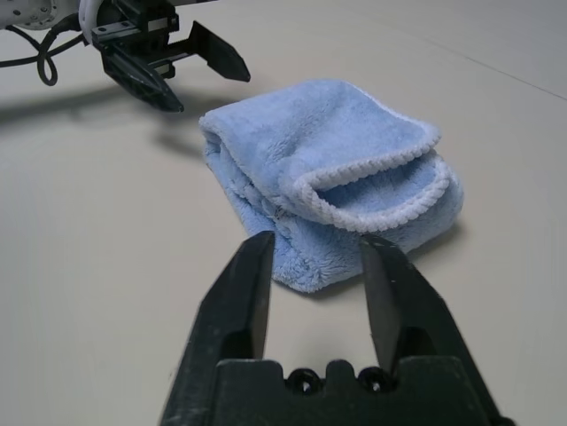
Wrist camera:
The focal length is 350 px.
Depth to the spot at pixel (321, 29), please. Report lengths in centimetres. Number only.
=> 55.9
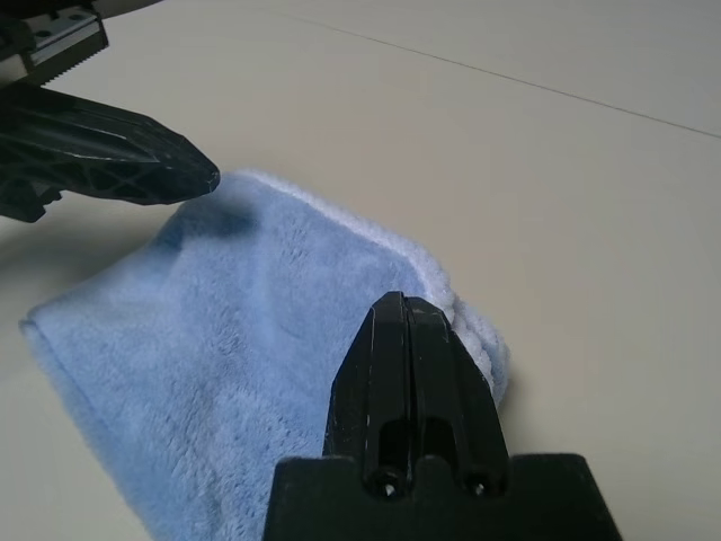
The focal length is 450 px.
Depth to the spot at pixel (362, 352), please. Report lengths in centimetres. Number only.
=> 9.6
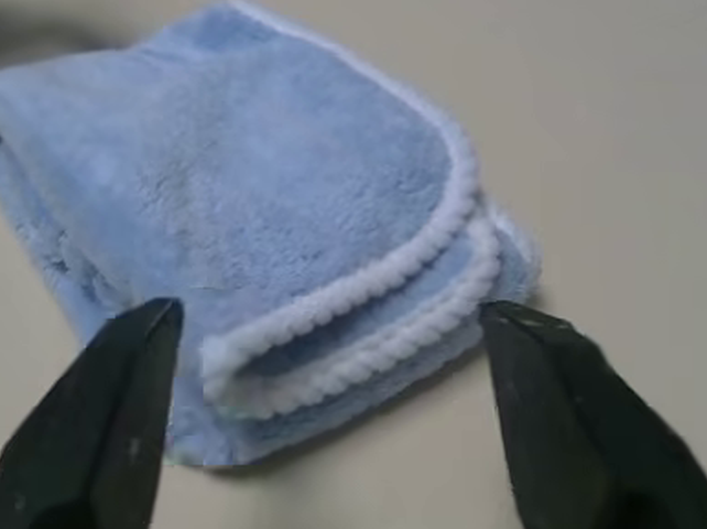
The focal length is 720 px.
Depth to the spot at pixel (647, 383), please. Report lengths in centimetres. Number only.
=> 21.7
